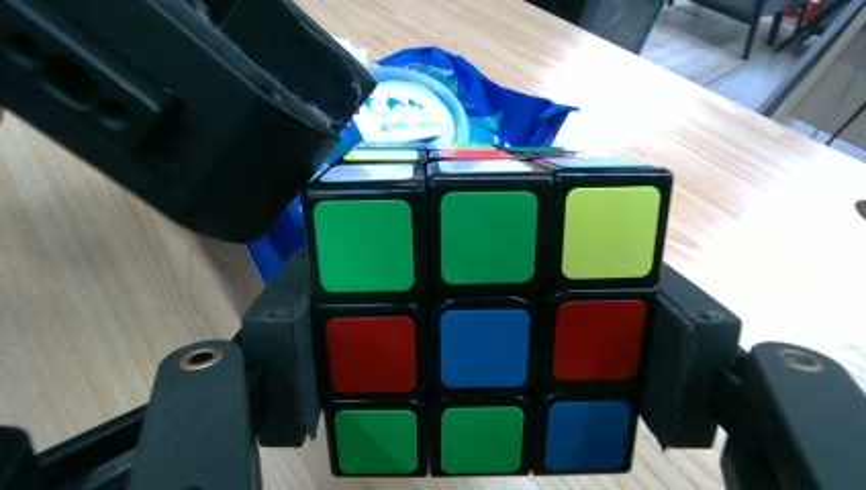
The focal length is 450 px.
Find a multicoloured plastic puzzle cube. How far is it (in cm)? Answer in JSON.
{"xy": [485, 248], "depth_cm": 7.2}
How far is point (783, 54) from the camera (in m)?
2.860
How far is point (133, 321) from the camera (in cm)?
16.8
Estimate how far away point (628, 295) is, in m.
0.075
